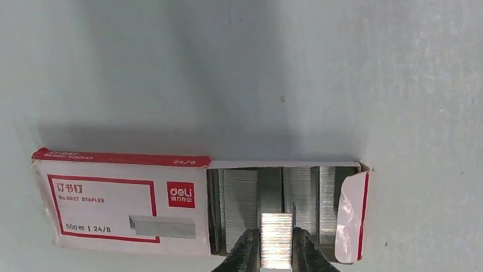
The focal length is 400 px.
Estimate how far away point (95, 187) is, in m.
0.15
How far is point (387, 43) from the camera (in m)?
0.13
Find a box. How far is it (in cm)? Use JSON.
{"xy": [175, 205], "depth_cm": 15.2}
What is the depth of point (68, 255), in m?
0.18
